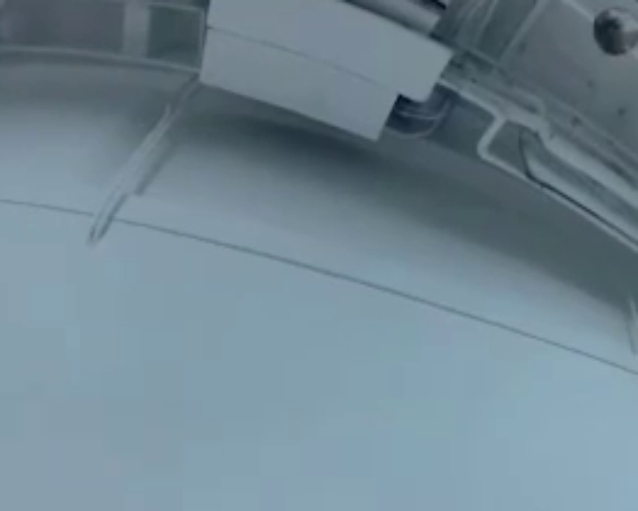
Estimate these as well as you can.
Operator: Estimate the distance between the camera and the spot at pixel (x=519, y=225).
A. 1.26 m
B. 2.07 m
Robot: B
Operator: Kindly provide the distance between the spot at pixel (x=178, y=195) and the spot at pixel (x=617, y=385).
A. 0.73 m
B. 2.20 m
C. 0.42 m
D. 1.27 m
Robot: B
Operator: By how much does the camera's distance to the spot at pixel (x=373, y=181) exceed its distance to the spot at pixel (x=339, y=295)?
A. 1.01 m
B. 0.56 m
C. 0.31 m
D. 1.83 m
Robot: B
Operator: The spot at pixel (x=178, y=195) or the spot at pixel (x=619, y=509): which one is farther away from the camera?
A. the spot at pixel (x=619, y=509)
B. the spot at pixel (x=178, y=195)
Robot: B
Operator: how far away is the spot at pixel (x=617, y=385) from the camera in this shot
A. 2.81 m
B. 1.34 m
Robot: B
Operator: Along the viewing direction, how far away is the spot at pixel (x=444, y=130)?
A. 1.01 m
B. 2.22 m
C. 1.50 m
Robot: B
